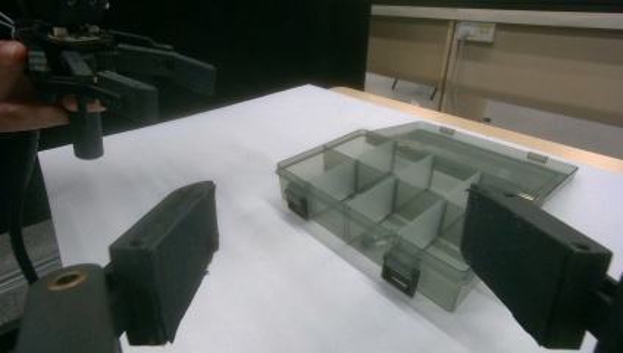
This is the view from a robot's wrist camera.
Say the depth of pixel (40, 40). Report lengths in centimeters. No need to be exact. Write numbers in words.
twenty-three centimetres
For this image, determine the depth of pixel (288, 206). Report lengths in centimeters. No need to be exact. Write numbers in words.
thirty-one centimetres
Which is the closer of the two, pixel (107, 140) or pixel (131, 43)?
pixel (131, 43)
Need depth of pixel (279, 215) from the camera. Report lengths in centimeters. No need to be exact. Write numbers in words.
thirty-one centimetres
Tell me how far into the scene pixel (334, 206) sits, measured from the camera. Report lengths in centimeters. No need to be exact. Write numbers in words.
twenty-six centimetres
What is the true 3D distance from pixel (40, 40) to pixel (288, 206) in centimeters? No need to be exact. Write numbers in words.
twenty-three centimetres
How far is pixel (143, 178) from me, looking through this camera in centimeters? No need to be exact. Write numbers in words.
thirty-seven centimetres
